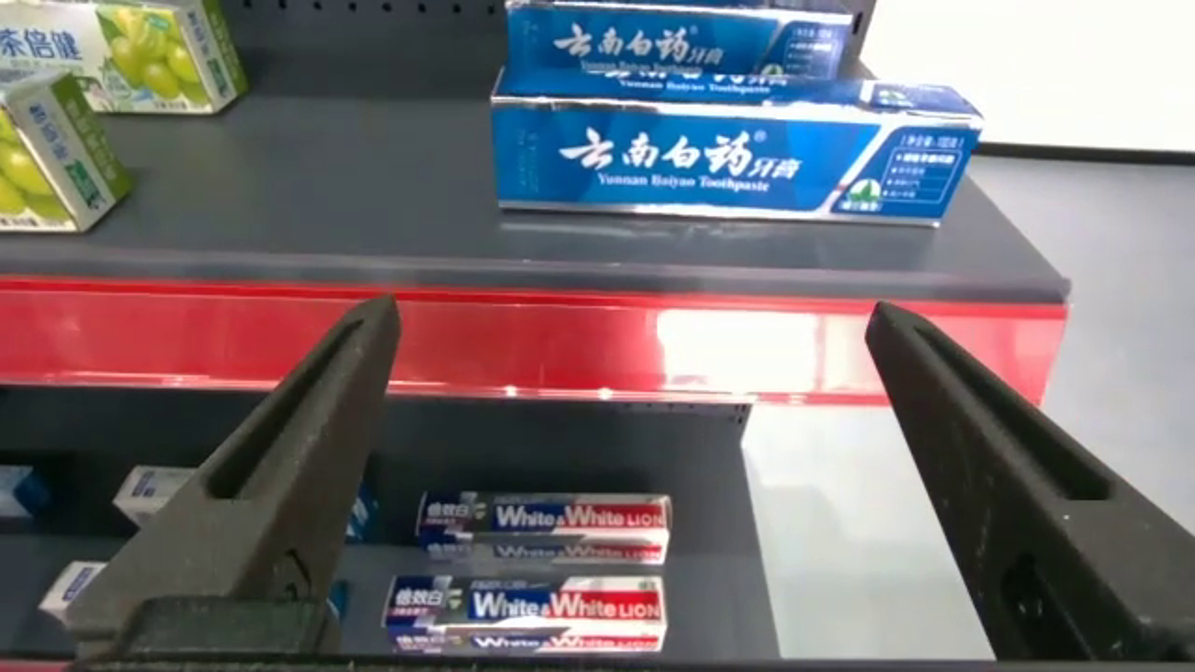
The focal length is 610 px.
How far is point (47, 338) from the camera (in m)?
0.224
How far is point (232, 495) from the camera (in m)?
0.077
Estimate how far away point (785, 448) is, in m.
1.294
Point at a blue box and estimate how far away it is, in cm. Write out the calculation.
Pixel: (706, 146)
Edges: (494, 139), (970, 154)
Size in pixels = sqrt((970 - 494)^2 + (154 - 139)^2) = 476 px
Physical size ≈ 18.1 cm
Distance = focal length * physical size / size in pixels = 610 * 18.1 / 476 = 23.2 cm
